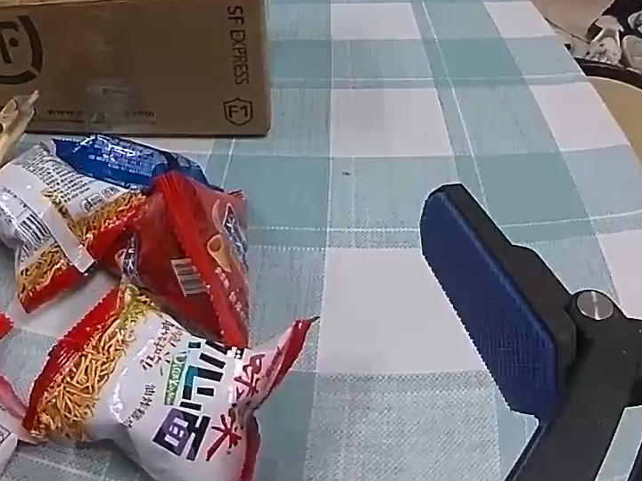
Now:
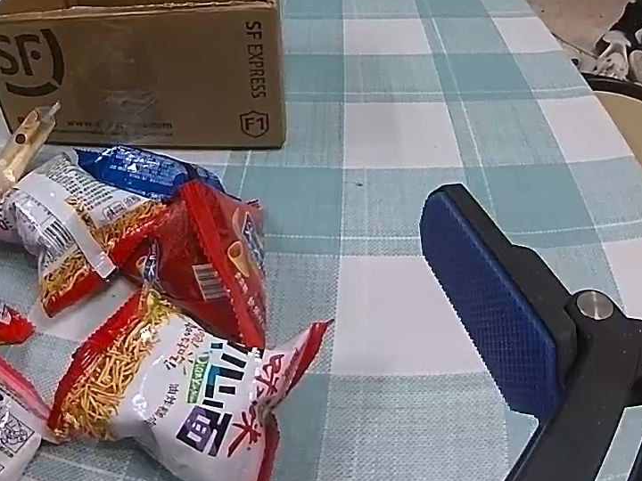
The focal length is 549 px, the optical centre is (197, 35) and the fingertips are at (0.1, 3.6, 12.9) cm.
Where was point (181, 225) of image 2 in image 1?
[159, 218]
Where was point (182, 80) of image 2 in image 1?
[164, 67]
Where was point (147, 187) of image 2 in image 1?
[126, 177]
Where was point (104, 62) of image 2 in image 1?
[85, 49]
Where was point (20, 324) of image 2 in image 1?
out of view
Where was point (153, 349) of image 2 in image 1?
[130, 348]
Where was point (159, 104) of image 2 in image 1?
[141, 92]
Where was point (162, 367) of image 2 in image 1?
[138, 367]
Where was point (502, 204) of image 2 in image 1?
[494, 194]
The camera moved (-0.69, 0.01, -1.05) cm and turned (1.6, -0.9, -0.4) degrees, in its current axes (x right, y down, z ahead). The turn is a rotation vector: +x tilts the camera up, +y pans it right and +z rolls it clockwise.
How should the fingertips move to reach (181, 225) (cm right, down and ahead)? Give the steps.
Match in image 1: (159, 218)
Lens distortion: too large to triangulate
Depth ~ 25.0 cm
Right of the camera ~ -0.8 cm
Down from the camera ~ 9.1 cm
From the fingertips = (right, down, depth) - fingertips = (-0.8, 9.1, 25.0) - (0.1, 3.6, 12.9) = (-0.9, 5.5, 12.1) cm
Would closing now pinch that exact spot? no
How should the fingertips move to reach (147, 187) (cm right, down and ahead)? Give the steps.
Match in image 1: (126, 177)
Lens distortion: small
Corrected for the turn = (126, 177) rotated by (-1.6, 0.9, 0.4) degrees = (133, 193)
Disparity in x = 133 - 147 = -14 px
Pixels from centre = 133 - 197 = -64 px
Depth = (focal length * move right - pixels from centre * move ahead) / disparity = (549 * (-0.69) - (-64) * (-1.05)) / (-14) = (-378.81 - 67.2) / (-14) = -446.01 / (-14) = 31.9 cm
Right of the camera ~ -3.0 cm
Down from the camera ~ 9.1 cm
From the fingertips = (right, down, depth) - fingertips = (-3.0, 9.1, 31.9) - (0.1, 3.6, 12.9) = (-3.1, 5.5, 19.0) cm
Would closing now pinch that exact spot? no
